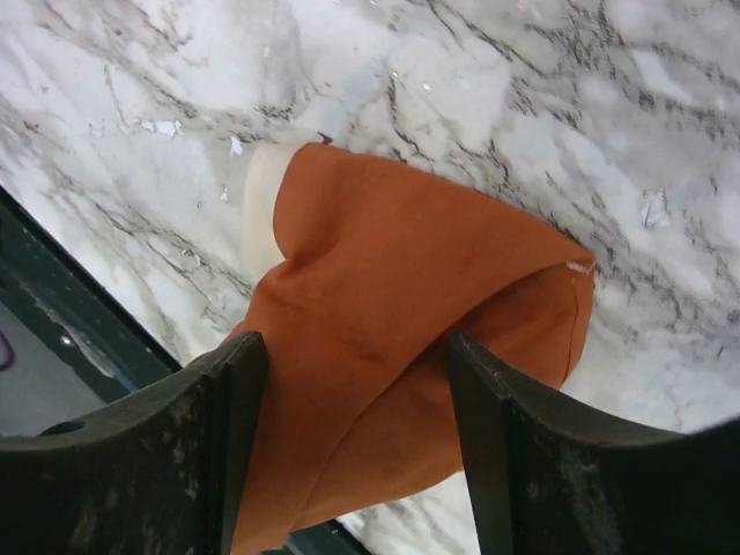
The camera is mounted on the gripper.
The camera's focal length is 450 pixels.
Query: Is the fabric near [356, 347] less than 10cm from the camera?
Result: no
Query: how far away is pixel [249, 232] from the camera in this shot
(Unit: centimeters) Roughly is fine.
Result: Depth: 22cm.
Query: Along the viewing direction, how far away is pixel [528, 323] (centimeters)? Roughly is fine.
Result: Its depth is about 15cm.
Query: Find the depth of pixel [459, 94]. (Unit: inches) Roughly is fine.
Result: 6in from the camera.
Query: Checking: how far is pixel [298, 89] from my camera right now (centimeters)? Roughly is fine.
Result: About 17cm from the camera.
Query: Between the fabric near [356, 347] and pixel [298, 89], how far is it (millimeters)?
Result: It comes to 98mm.
